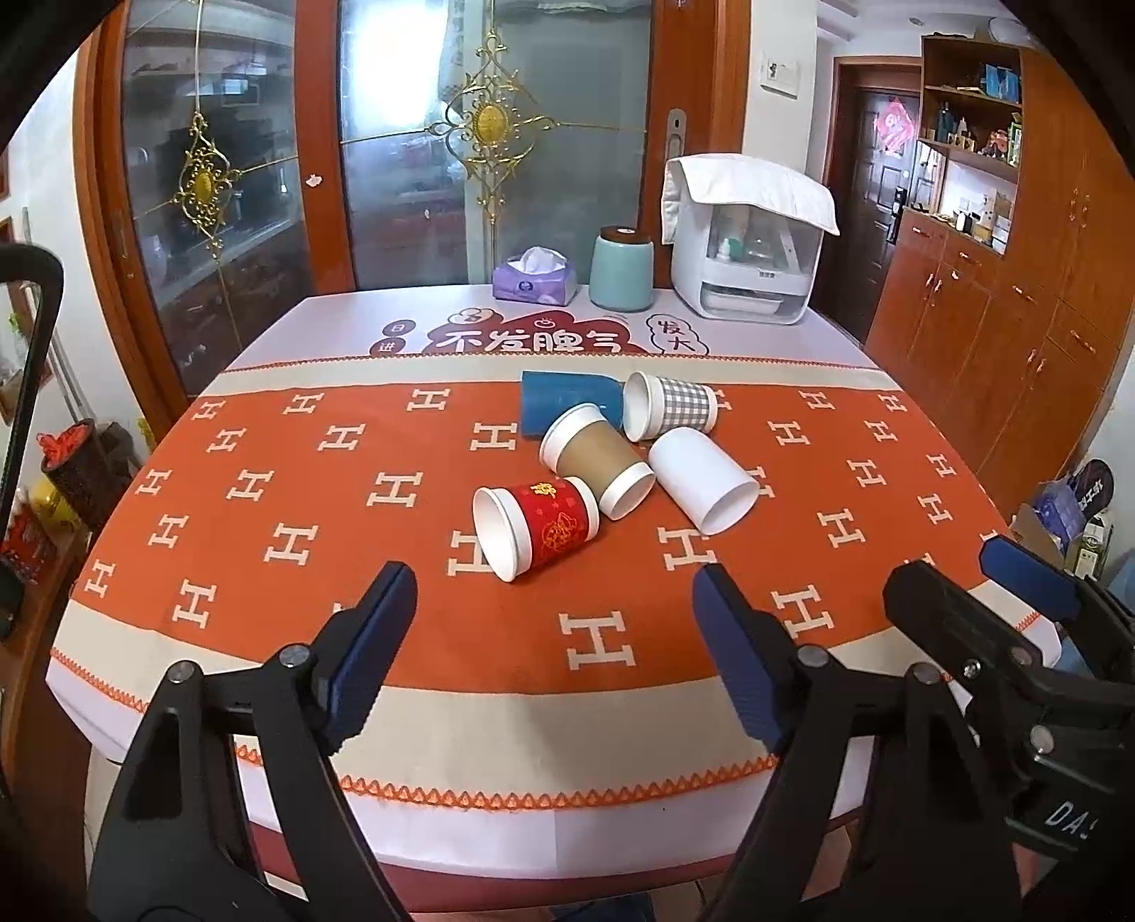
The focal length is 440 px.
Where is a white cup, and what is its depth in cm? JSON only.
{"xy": [703, 479], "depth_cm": 36.4}
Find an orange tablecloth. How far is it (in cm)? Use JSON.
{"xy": [284, 511], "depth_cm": 37.9}
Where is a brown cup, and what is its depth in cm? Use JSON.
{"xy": [596, 459], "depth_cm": 37.4}
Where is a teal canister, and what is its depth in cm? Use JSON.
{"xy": [623, 268], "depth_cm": 72.1}
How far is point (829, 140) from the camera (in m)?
2.557
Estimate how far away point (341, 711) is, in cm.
6.6
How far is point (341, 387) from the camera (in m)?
0.552
